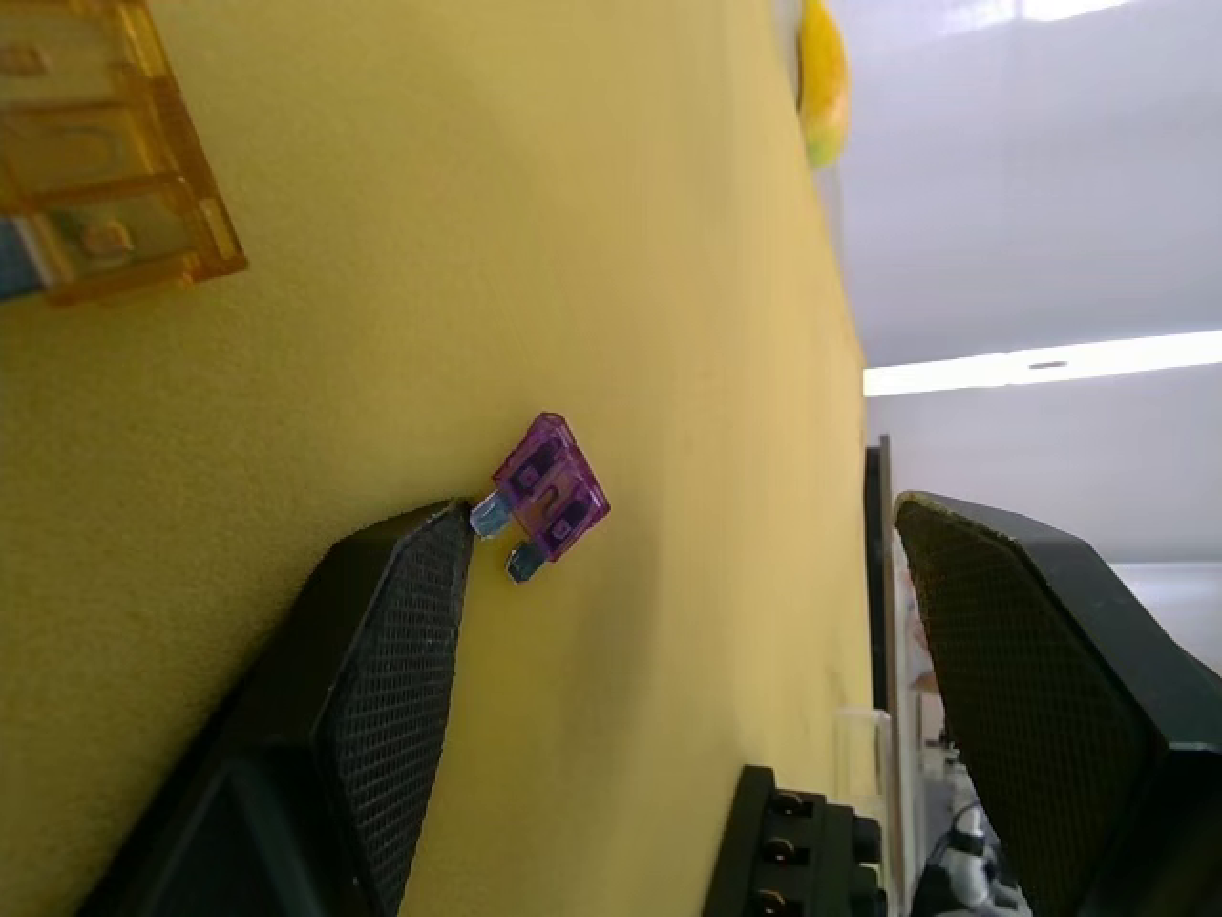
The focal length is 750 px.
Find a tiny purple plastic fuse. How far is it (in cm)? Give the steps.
Location: (552, 497)
Endpoints: (504, 463), (577, 541)
Apparent size = √((577 - 504)² + (541 - 463)²) = 107 px
Real size ≈ 1.6 cm
Distance = focal length × real size / apparent size = 750 × 1.6 / 107 = 11.2 cm
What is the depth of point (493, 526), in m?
0.10
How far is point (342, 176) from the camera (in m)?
0.08
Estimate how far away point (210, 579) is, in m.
0.06
